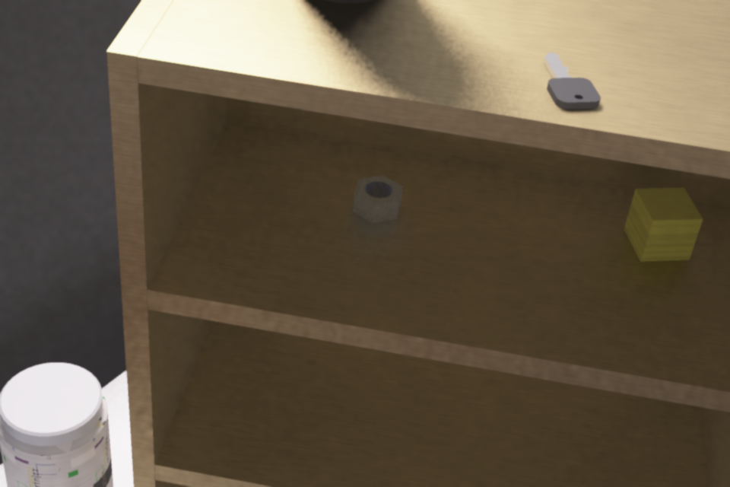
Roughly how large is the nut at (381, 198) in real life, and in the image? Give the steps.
Real span ≈ 2.6 cm
Edges: (355, 196), (400, 201)
Apparent span = sqrt((400 - 355)^2 + (201 - 196)^2) = 45 px
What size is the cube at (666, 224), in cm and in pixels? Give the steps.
Real span ≈ 4.4 cm
Edges: (626, 224), (700, 224)
Apparent span = 700 - 626 = 74 px
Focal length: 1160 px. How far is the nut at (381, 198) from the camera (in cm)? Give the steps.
Distance from the camera = focal length * real span / apparent span = 1160 * 2.6 / 45 = 67.0 cm
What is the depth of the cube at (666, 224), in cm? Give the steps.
Distance from the camera = focal length * real span / apparent span = 1160 * 4.4 / 74 = 69.0 cm
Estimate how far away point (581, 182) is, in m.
0.72
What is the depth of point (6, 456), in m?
0.92
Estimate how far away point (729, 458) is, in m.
0.68
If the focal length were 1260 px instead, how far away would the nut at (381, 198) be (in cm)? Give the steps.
Distance from the camera = focal length * real span / apparent span = 1260 * 2.6 / 45 = 72.8 cm
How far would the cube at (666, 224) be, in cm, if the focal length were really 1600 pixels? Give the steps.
Distance from the camera = focal length * real span / apparent span = 1600 * 4.4 / 74 = 95.1 cm
